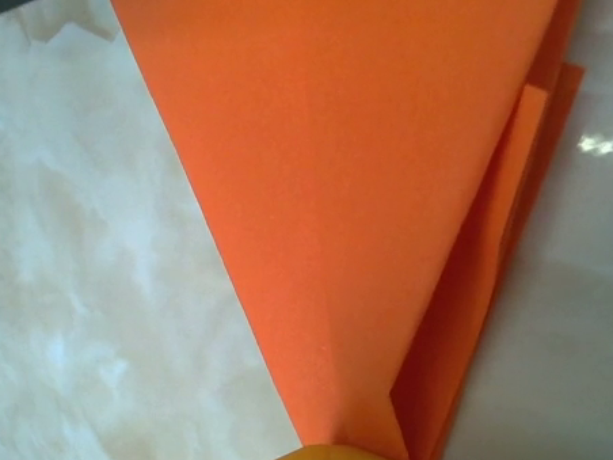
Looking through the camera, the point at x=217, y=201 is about 98 millimetres away.
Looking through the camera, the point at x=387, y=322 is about 78 millimetres away.
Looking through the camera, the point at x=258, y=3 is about 84 millimetres away.
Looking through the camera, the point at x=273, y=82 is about 85 millimetres away.
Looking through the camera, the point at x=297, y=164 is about 85 millimetres away.
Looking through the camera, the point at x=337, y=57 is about 77 millimetres away.
